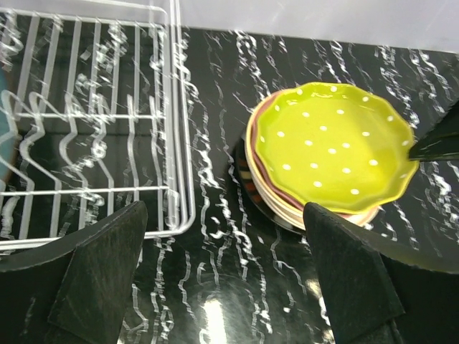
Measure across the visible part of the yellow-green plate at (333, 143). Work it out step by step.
Real size: about 19.4 cm
Edge pixels: (261, 115), (409, 179)
Size in the image = sqrt((409 - 261)^2 + (179 - 115)^2) = 161 px
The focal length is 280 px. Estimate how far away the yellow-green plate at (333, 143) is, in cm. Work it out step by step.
Depth = focal length * real size / size in the image = 280 * 19.4 / 161 = 33.7 cm
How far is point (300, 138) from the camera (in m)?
0.365
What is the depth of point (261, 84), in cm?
51.3
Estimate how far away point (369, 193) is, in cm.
34.3
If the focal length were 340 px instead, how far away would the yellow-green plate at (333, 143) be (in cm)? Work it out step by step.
Depth = focal length * real size / size in the image = 340 * 19.4 / 161 = 41.0 cm
